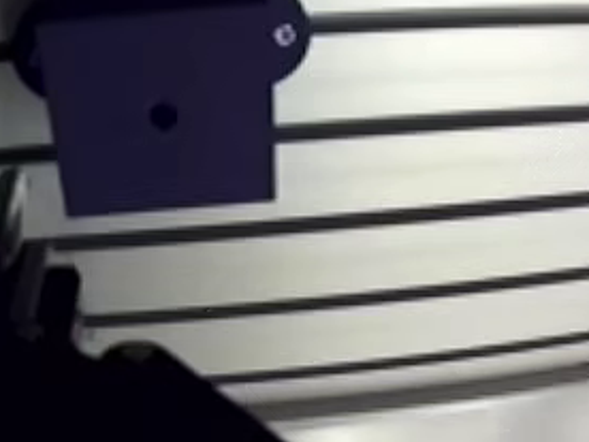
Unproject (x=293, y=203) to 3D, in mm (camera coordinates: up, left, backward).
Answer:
(8, 1, -380)

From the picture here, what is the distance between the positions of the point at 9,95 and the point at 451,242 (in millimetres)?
224

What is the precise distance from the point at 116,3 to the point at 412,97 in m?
0.151

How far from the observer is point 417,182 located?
0.383 metres

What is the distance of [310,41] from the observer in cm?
32.2

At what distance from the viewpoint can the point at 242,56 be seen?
258mm

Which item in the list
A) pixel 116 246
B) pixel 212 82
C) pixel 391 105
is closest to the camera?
pixel 212 82

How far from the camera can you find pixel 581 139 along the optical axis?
0.384 meters

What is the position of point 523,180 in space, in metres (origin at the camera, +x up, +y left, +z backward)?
(0.019, -0.114, -0.393)

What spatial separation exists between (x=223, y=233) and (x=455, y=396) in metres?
0.184

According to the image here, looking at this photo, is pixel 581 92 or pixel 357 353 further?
pixel 357 353

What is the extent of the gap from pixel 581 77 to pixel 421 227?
10.7 centimetres

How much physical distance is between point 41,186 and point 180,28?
0.455 ft

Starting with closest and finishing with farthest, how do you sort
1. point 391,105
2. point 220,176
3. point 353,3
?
point 220,176, point 353,3, point 391,105

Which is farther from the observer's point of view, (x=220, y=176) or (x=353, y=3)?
(x=353, y=3)

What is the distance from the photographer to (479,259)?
0.418 m

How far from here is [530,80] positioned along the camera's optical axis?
360 mm

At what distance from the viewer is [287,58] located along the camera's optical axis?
0.321 meters

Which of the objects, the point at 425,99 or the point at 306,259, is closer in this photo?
the point at 425,99

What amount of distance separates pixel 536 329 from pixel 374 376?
0.098 m

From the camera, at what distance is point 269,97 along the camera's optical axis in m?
0.267

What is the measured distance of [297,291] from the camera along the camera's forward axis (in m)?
0.411

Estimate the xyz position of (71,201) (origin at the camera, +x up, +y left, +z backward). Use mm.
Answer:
(7, 77, -277)
